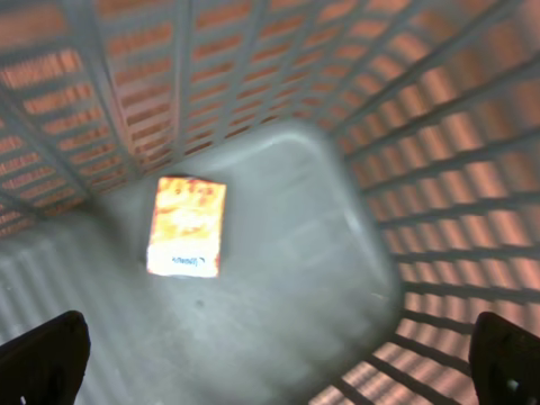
The camera's distance to the orange box at (186, 236) comes out to 28.2cm.
To be in line with the orange box at (186, 236), the fingertips should slide 6.7cm left.
